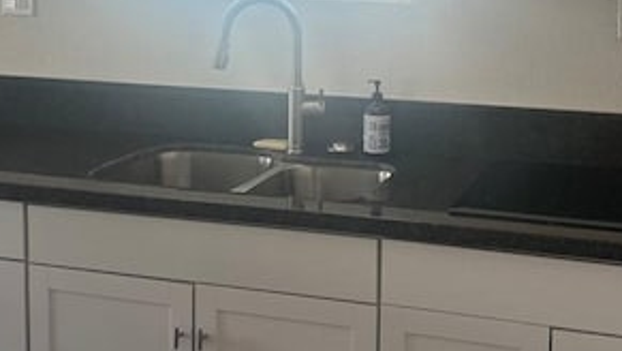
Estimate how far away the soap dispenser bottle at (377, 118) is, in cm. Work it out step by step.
Endpoints: (377, 79), (377, 156)
Physical size ≈ 19.8 cm
Size in the image = 156 - 79 = 77 px
Focal length ≈ 980 px
Distance from the camera = focal length · physical size / size in the image = 980 · 19.8 / 77 = 252.0 cm
